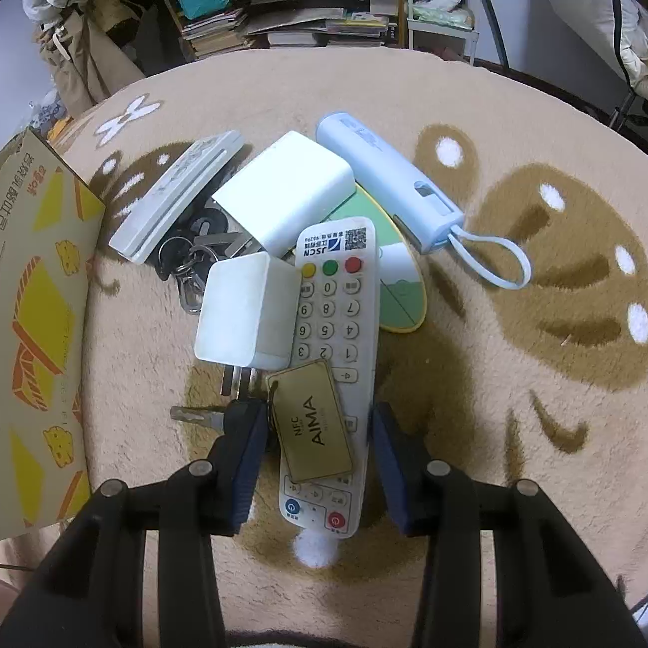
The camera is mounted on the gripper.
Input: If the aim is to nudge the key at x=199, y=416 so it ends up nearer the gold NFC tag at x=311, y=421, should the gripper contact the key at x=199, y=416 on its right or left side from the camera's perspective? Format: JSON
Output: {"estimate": "left"}
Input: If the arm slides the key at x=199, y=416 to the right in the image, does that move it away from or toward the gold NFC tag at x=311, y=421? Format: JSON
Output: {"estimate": "toward"}
